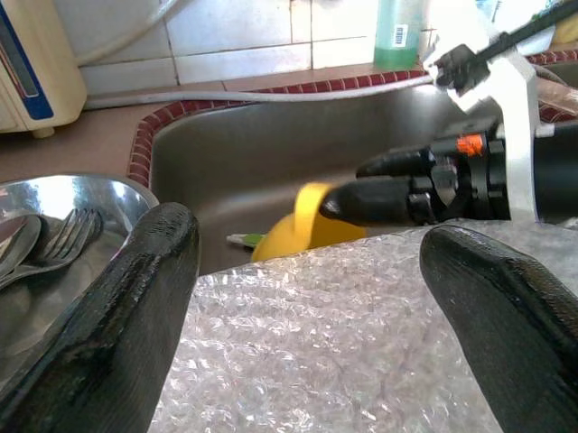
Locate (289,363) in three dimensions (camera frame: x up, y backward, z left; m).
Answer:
(-0.050, -0.122, 0.000)

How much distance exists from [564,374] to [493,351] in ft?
0.06

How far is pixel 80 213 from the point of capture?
0.23 m

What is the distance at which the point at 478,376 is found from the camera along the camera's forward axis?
80 millimetres

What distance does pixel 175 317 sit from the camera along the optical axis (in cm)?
8.1

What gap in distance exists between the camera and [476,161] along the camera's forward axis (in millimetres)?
191

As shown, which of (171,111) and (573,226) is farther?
(171,111)

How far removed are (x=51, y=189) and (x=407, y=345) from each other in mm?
227

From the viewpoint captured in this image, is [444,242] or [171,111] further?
[171,111]

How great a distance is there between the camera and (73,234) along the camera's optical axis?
22.3 cm

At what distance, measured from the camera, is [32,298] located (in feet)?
0.64

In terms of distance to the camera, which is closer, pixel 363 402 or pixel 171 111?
pixel 363 402

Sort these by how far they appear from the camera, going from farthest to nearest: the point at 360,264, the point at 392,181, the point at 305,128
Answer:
the point at 305,128 → the point at 392,181 → the point at 360,264

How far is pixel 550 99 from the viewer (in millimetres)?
402

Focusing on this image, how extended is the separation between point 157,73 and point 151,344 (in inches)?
19.14

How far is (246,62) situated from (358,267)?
16.94 inches

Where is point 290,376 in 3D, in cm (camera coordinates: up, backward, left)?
(-5.3, -11.9, 0.0)

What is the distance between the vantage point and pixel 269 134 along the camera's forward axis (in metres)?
0.47

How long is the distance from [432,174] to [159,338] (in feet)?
0.57

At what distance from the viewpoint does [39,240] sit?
0.21 metres

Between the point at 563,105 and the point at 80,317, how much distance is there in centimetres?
48.5

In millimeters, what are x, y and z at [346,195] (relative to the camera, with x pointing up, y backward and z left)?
(12, -231, -36)

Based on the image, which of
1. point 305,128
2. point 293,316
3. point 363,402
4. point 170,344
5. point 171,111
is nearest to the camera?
point 170,344
